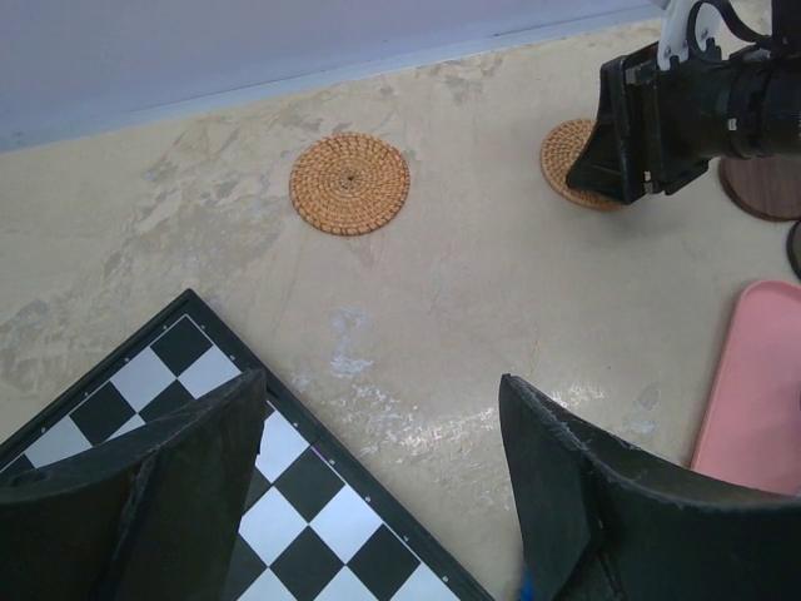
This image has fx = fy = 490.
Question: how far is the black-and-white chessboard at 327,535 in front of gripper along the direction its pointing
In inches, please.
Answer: 0.8 in

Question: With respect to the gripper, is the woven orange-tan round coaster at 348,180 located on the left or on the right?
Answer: Left

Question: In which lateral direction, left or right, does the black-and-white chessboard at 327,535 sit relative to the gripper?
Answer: Left

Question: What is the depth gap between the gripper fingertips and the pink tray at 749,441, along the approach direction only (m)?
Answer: 0.083 m

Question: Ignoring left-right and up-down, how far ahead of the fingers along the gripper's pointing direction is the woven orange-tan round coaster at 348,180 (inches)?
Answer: 11.6 in

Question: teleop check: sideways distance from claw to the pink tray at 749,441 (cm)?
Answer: Right 26.6 cm

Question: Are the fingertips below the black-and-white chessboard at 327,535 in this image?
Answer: No

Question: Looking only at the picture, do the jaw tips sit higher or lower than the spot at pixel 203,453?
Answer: Higher

